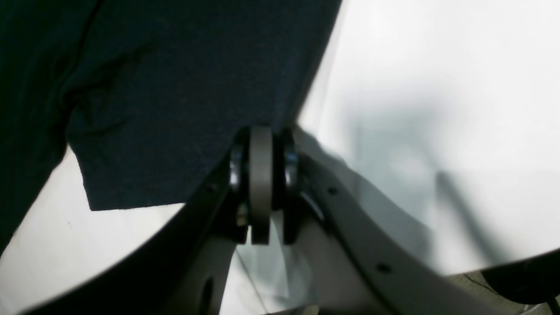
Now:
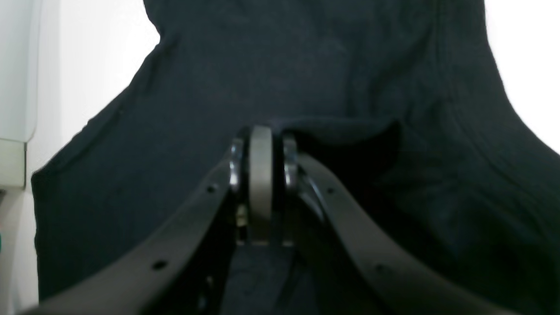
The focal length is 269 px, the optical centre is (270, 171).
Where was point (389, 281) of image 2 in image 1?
on the gripper
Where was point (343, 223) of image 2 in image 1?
on the gripper
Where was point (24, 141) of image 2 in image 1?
out of view
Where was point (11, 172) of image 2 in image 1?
out of view
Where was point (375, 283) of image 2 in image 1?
on the gripper
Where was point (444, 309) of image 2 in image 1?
on the gripper
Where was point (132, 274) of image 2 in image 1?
on the gripper
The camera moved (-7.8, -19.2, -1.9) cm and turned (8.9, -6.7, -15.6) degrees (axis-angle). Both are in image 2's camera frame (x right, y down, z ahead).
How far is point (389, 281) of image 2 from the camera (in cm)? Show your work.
In image 1: it moves with the camera, so can't triangulate
Estimated depth ~ 5.3 cm
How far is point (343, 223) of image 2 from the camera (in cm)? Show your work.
In image 1: it moves with the camera, so can't triangulate
Estimated depth ~ 6.8 cm
